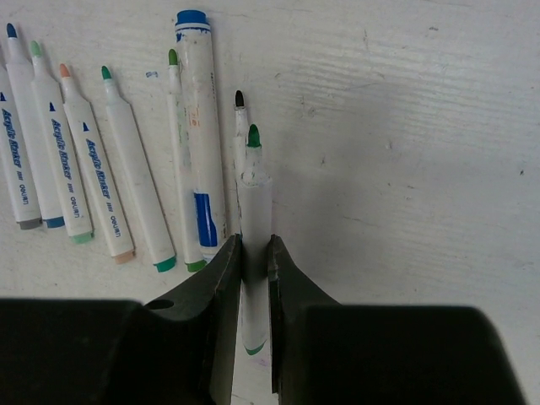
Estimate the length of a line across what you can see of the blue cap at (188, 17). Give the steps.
Physical span ≈ 1.2 cm
Edge pixels: (177, 17), (206, 17)
Span in the image = 206 - 177 = 29 px
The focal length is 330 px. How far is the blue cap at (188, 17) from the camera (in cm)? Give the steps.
Distance from the camera = focal length * physical span / span in the image = 330 * 1.2 / 29 = 13.7 cm
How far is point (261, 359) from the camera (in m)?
0.20
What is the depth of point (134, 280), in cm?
20.5
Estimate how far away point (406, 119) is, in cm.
14.1
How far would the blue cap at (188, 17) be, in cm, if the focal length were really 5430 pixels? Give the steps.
Distance from the camera = focal length * physical span / span in the image = 5430 * 1.2 / 29 = 224.7 cm
